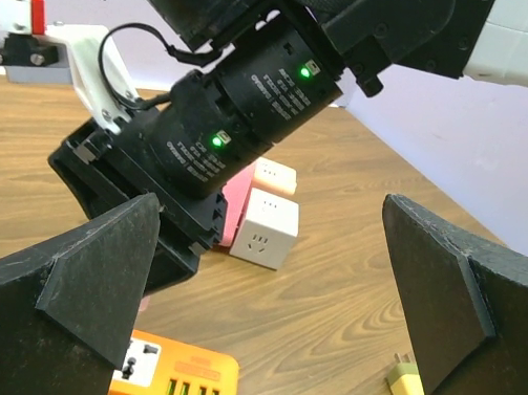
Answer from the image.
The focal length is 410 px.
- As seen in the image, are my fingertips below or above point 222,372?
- Above.
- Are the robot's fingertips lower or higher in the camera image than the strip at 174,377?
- Higher.
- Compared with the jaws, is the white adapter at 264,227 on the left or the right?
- Left.
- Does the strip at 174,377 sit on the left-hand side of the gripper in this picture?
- yes
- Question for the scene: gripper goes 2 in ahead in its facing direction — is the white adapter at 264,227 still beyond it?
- yes
